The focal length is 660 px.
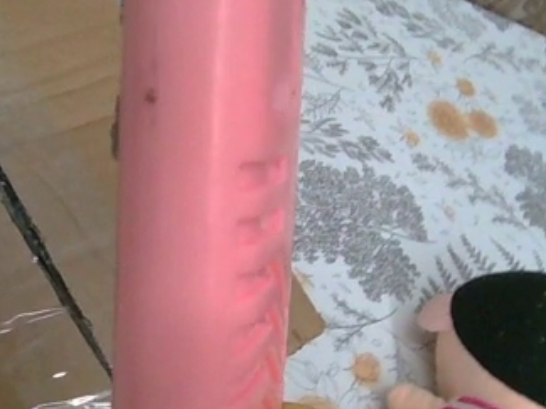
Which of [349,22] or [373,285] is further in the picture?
[349,22]

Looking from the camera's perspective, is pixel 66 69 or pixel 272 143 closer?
pixel 272 143

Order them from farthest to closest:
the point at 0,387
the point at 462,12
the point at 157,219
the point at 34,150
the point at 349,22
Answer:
the point at 462,12
the point at 349,22
the point at 34,150
the point at 0,387
the point at 157,219

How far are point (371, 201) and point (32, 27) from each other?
1.063ft

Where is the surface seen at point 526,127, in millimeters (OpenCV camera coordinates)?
(227, -70, 632)

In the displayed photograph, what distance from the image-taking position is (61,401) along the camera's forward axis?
15.7cm

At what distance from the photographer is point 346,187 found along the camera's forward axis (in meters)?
0.482

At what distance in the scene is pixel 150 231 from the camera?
0.194ft

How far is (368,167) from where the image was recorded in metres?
0.502

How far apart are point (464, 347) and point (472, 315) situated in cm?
2.0

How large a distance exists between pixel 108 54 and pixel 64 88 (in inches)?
0.87

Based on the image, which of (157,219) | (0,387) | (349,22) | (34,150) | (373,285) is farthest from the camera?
(349,22)

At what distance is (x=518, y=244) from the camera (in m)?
0.546

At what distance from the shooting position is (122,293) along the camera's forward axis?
2.43 inches

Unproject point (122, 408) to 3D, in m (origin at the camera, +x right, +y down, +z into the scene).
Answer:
(-0.015, 0.020, 0.064)

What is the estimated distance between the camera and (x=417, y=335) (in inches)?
17.67

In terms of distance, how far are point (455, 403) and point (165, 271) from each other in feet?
1.169

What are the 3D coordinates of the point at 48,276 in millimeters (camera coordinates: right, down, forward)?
(-60, 19, 170)

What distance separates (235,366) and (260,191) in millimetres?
17

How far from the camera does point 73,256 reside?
17.6cm

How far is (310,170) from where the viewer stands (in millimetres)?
473

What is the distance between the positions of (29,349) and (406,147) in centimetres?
41.9

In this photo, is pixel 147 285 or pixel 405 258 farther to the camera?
pixel 405 258
